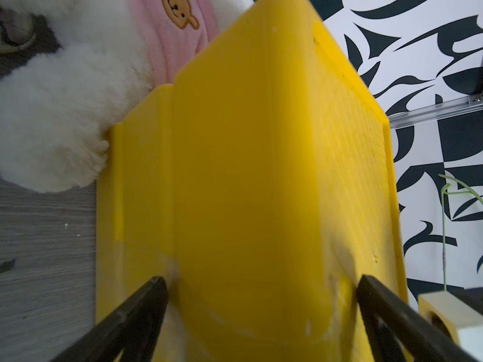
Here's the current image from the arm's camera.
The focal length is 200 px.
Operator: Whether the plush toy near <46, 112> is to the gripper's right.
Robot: nope
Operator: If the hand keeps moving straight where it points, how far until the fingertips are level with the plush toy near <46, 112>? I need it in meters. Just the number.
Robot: 0.067
